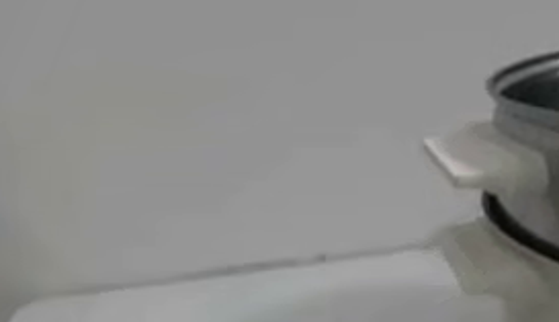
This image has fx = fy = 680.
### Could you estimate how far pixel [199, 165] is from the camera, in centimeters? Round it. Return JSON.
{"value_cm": 71}

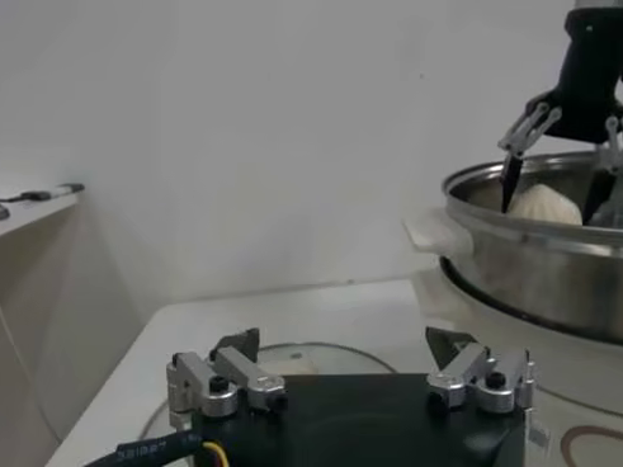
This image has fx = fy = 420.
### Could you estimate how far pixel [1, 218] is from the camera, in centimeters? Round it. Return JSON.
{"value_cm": 52}

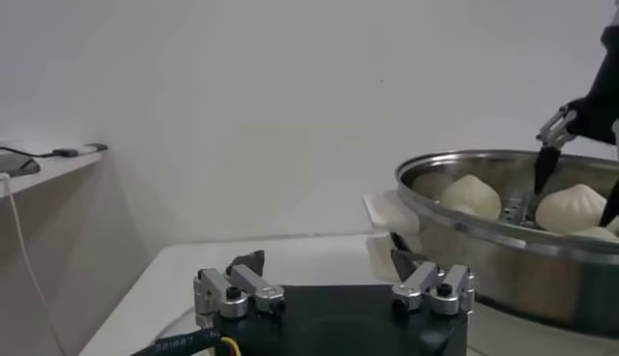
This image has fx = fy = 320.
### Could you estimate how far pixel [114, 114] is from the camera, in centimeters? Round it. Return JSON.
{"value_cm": 62}

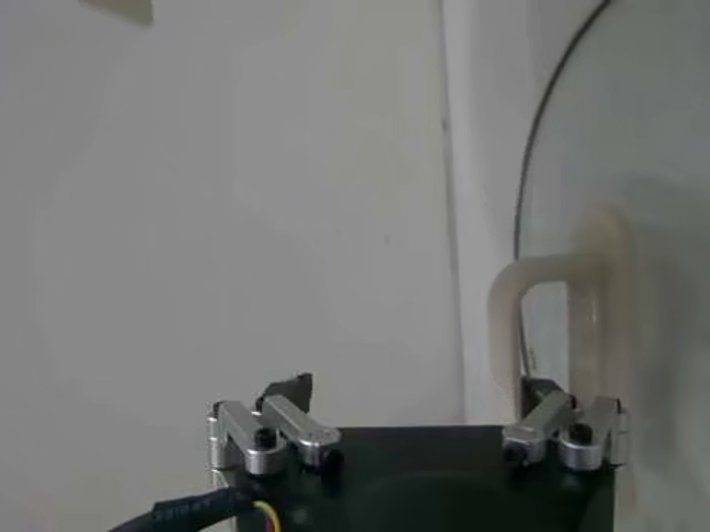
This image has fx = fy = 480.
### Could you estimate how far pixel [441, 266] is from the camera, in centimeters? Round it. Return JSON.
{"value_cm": 51}

